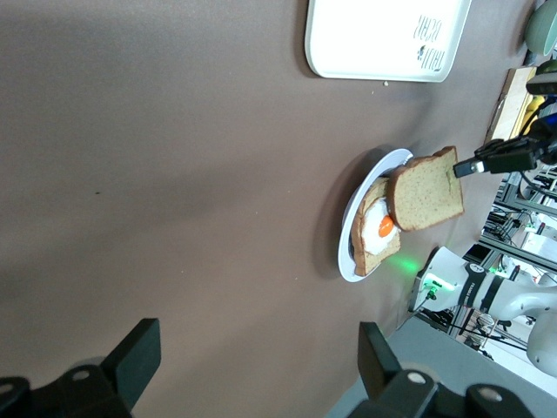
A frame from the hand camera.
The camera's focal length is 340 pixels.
- end effector line-up move for the egg slice located at [379, 230]: 15.9 centimeters to the right, then 0.5 centimeters up
- the bread located at [424, 191] lateral side relative to the gripper: right
- fingertips to the plate located at [397, 157] along approach axis: 34.7 centimeters
- shift to point the gripper at the plate located at [397, 157]: 18.2 centimeters to the right, then 11.5 centimeters up
- gripper approach distance the egg slice located at [379, 230]: 35.0 centimeters
- the bread located at [424, 191] axial distance ahead of gripper: 37.4 centimeters
